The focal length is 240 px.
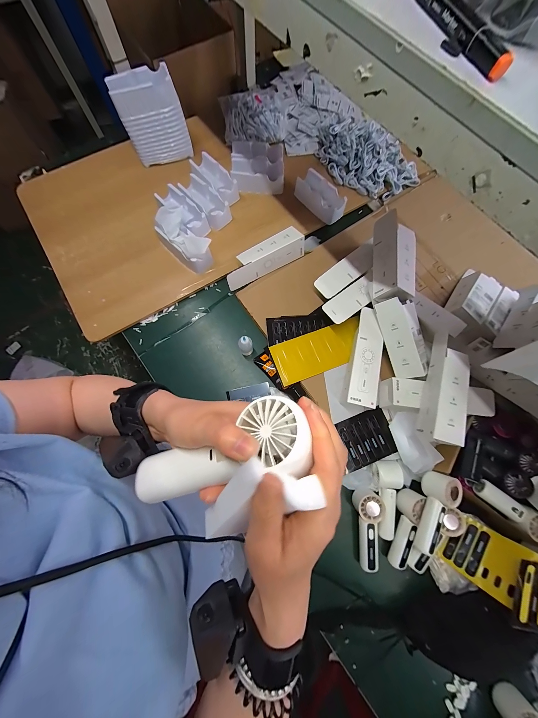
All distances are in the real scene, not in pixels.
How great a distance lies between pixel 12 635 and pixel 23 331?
1719 millimetres

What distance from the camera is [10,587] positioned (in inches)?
5.63

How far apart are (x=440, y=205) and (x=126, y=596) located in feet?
3.588

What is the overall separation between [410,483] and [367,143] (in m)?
0.999

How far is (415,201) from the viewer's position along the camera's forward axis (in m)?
0.781

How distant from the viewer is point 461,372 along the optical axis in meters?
0.494

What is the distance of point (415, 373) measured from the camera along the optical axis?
551mm

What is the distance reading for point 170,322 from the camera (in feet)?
2.177

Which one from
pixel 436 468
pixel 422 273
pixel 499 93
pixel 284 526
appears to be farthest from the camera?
pixel 422 273

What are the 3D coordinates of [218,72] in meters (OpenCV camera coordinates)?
(-0.185, -1.045, 0.887)

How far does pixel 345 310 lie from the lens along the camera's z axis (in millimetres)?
591

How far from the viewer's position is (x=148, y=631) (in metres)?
0.194

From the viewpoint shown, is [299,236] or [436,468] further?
[299,236]

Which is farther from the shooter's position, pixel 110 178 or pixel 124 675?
pixel 110 178

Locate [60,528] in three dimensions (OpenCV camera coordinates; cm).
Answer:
(-15.3, 12.4, 17.7)

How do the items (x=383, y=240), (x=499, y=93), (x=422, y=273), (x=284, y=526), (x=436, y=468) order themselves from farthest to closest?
1. (x=422, y=273)
2. (x=383, y=240)
3. (x=436, y=468)
4. (x=499, y=93)
5. (x=284, y=526)

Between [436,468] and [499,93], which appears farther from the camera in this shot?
[436,468]

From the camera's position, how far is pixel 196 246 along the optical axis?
0.620 metres

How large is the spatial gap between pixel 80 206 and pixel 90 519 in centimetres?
90.3

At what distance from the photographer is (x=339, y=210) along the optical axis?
0.720 metres

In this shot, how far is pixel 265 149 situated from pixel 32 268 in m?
1.535

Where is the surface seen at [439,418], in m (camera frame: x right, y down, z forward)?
(0.334, 0.118, 0.476)

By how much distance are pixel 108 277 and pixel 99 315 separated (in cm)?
11.5
